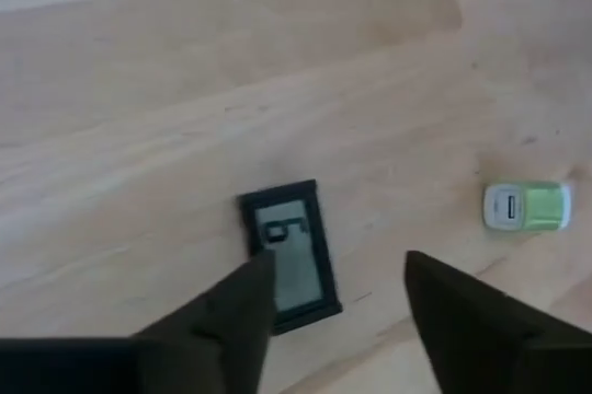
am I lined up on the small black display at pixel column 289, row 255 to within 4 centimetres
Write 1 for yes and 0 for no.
1
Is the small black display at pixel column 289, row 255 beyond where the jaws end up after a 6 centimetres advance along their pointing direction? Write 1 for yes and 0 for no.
0
